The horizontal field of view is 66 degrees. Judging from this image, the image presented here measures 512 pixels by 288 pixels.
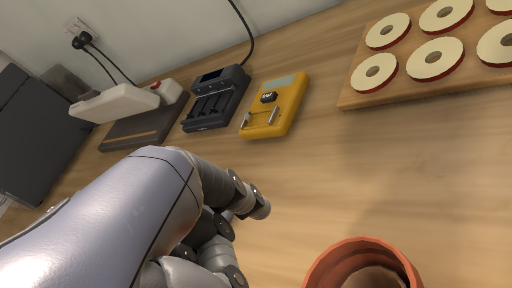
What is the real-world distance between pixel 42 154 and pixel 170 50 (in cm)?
53.1

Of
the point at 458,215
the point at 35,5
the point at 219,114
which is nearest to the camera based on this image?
the point at 458,215

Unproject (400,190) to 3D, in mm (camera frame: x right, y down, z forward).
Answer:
(151, 49, 413)

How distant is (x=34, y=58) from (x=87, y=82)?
0.224m

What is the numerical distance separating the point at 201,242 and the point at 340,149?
36.2 cm

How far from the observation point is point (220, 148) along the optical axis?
0.712 metres

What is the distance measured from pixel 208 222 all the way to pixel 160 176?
0.201 ft

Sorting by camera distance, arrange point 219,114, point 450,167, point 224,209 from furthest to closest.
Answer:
point 219,114 > point 450,167 > point 224,209

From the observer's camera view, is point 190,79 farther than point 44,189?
No

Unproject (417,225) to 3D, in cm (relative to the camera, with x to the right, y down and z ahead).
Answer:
(15.4, 7.8, 37.8)

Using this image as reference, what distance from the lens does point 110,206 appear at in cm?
9.9

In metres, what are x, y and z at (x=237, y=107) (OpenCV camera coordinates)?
(-0.036, -0.070, 0.761)

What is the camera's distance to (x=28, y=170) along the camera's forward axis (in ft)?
3.940

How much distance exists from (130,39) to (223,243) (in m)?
1.081

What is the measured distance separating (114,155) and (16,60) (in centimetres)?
87.3

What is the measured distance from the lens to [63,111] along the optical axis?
1282mm

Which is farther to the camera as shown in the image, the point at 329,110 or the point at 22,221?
the point at 22,221

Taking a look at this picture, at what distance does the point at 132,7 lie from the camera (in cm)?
101.2

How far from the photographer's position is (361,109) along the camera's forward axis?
0.528 m

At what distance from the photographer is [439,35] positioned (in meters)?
0.495

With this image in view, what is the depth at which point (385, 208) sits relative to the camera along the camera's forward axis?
0.412m

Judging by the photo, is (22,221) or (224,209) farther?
(22,221)

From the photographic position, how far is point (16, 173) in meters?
1.179
